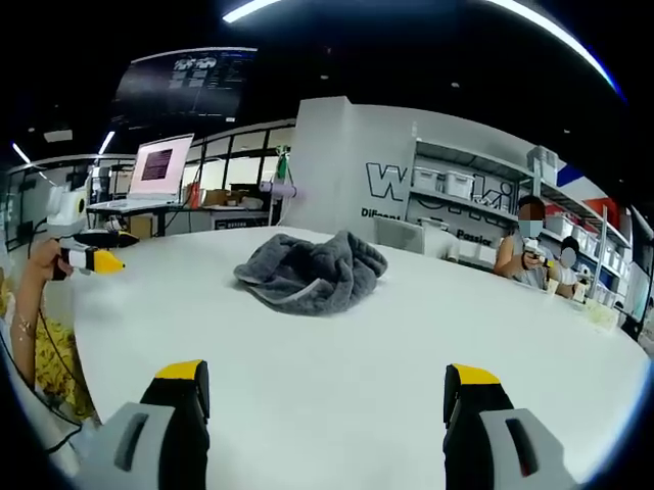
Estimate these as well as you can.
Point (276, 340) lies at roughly 0.230 metres from the camera.
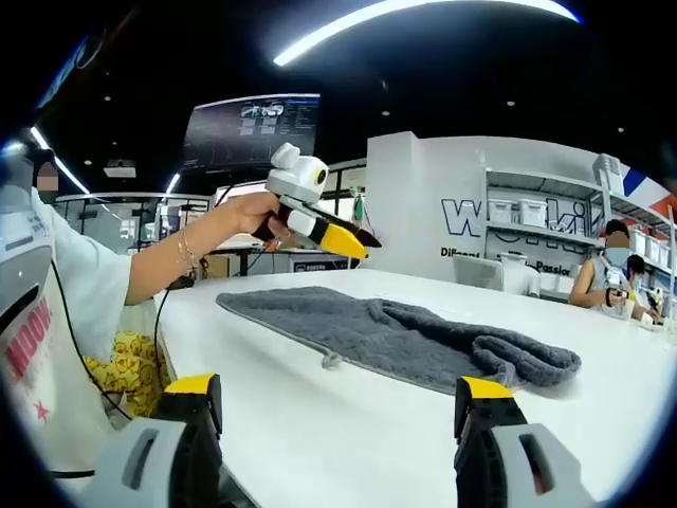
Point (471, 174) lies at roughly 2.281 metres from the camera.
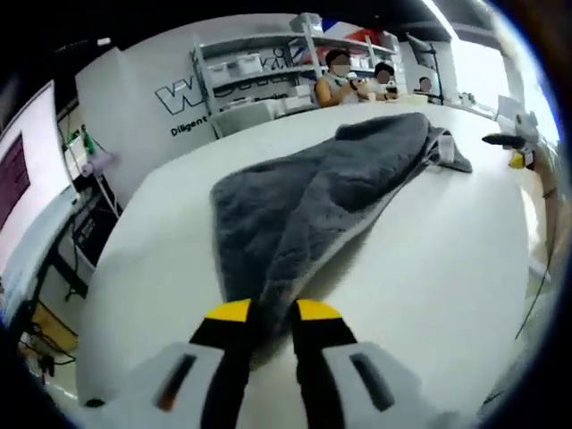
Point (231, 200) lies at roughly 0.251 metres from the camera.
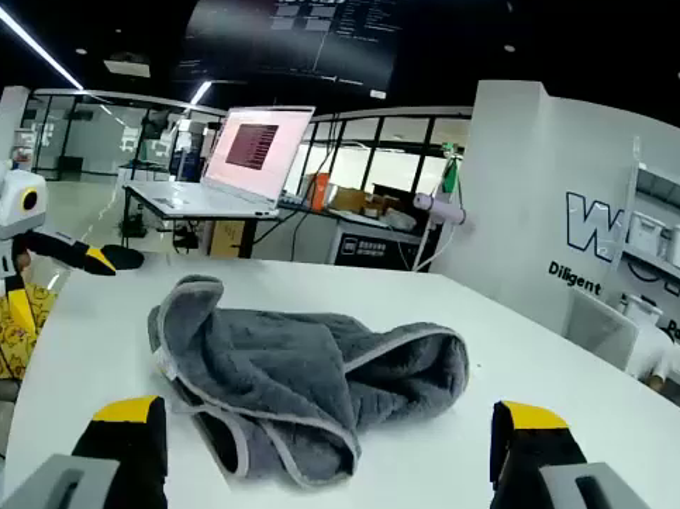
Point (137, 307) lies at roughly 0.338 metres from the camera.
